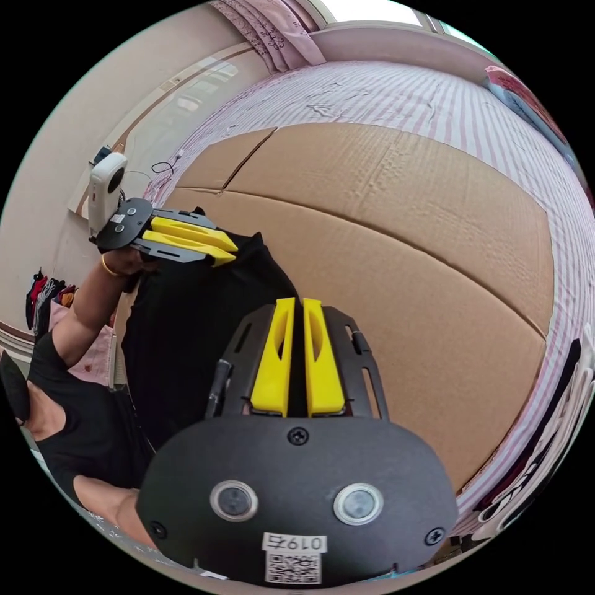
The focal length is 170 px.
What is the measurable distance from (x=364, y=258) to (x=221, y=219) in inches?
12.40

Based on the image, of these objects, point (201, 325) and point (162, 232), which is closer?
point (162, 232)

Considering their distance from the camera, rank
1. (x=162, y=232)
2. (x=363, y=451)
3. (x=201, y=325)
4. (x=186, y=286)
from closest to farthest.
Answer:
(x=363, y=451), (x=162, y=232), (x=201, y=325), (x=186, y=286)

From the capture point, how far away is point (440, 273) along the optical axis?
16.4cm

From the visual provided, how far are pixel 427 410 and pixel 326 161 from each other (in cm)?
41.3

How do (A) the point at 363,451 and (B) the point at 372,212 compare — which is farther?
(B) the point at 372,212

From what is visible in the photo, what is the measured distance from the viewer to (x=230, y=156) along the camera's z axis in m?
0.41

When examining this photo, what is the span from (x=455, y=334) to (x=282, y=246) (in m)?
0.26

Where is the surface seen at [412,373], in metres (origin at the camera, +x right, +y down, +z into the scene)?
(0.124, 0.078, 0.158)

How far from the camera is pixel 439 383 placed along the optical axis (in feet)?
0.47

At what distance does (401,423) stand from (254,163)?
1.877 ft

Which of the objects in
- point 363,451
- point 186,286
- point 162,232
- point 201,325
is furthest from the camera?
point 186,286

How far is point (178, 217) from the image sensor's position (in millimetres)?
215

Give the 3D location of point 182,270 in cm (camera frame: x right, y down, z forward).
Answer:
(-26.1, -7.1, 33.4)

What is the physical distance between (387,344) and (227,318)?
0.23 m

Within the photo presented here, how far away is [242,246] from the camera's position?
0.879 ft

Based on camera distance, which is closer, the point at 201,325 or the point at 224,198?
the point at 201,325

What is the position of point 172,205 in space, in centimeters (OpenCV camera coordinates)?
(-51.3, -39.0, 52.6)

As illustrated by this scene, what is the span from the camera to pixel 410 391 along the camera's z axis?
0.507 feet

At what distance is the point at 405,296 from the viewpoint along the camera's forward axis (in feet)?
0.58

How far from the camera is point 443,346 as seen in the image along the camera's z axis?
0.15 metres

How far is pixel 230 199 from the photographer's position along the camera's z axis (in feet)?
1.12

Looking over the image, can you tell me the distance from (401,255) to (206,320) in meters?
0.31
